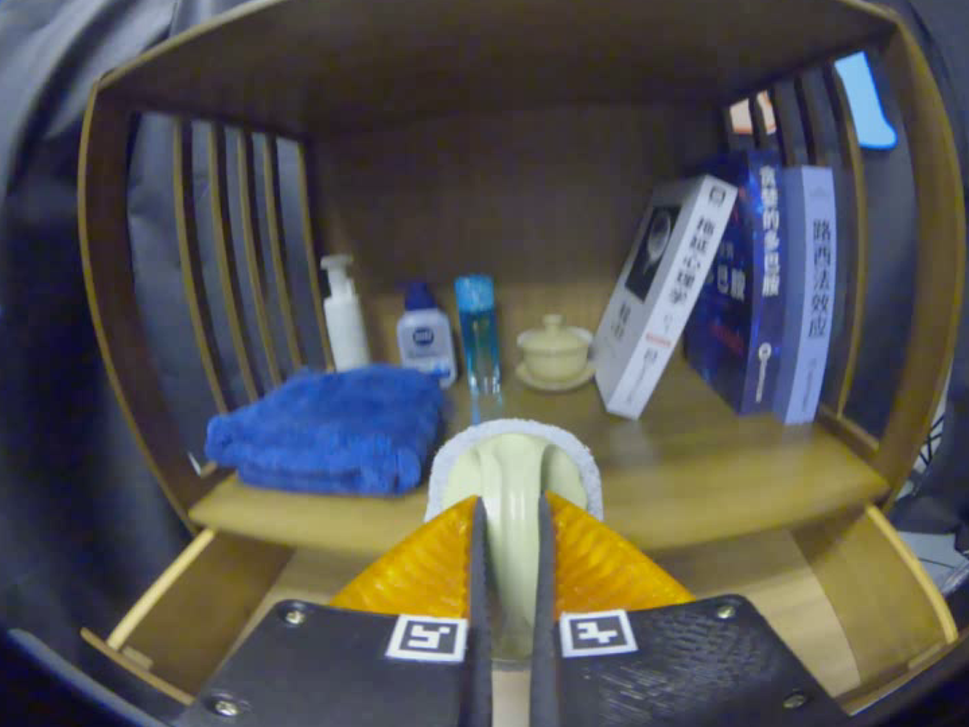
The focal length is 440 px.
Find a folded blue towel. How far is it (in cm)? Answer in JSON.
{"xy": [331, 430], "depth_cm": 28.8}
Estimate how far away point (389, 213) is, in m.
0.524
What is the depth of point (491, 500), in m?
0.134
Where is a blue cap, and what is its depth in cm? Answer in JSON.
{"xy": [416, 296], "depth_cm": 48.7}
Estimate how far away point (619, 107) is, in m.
0.468
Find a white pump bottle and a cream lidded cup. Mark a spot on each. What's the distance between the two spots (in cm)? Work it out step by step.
White pump bottle: at (342, 311), depth ~ 49.0 cm
Cream lidded cup: at (556, 349), depth ~ 44.7 cm
Gap in the image plane ~ 24.8 cm
Depth gap = 49.0 - 44.7 = 4.3 cm
Distance = sqrt(gap in the image plane**2 + depth gap**2) = sqrt(24.8**2 + 4.3**2) = 25.2 cm
